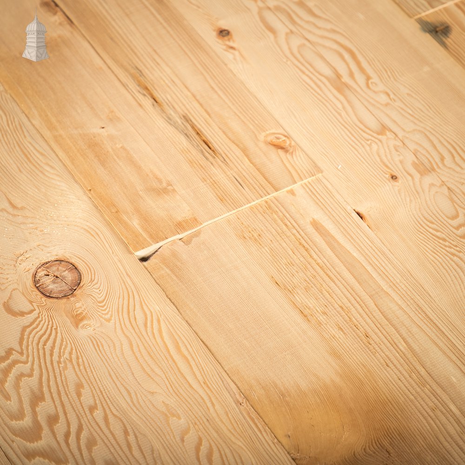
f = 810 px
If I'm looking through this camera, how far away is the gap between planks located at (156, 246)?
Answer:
approx. 27.5 inches
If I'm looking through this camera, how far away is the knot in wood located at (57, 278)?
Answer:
approx. 26.9 inches
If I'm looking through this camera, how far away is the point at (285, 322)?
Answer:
approx. 26.6 inches
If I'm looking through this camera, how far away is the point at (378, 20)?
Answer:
approx. 32.8 inches
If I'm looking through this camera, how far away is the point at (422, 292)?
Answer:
approx. 27.2 inches
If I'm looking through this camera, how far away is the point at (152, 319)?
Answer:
approx. 26.4 inches
